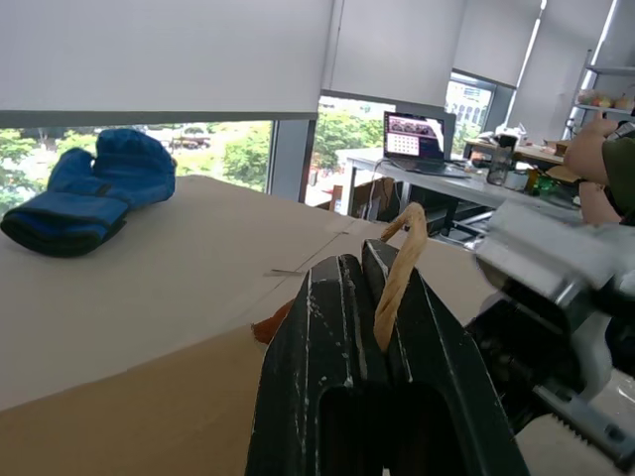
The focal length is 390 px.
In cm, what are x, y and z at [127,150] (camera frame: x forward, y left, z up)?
(60.1, 29.5, 13.6)

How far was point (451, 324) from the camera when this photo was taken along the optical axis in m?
0.062

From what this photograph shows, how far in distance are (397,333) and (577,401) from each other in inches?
5.94

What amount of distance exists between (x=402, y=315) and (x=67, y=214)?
1.595 ft

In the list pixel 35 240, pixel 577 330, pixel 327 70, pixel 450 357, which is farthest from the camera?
pixel 327 70

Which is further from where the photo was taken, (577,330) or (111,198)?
(111,198)

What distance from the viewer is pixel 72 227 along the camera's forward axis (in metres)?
0.443

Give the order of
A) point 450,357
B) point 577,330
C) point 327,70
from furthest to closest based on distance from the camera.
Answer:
point 327,70 → point 577,330 → point 450,357

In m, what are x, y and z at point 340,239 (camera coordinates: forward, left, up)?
(0.616, -0.033, -0.002)

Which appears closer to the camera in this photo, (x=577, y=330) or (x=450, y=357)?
(x=450, y=357)

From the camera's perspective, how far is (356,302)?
0.067 metres

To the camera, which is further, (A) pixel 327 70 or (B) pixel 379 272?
(A) pixel 327 70

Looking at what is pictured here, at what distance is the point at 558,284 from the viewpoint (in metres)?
0.141

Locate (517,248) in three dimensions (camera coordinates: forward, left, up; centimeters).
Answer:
(14.8, -7.5, -0.4)

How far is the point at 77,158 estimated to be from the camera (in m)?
0.575

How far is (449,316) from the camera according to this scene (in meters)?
0.063

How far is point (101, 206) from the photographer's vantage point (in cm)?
47.0

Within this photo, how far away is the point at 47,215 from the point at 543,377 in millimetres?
497

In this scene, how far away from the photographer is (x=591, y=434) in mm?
156

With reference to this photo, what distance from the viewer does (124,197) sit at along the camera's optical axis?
1.675 feet

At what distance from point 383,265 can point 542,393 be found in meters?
0.138

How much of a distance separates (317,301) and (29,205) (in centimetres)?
50.2

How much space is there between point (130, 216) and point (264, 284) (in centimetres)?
26.4
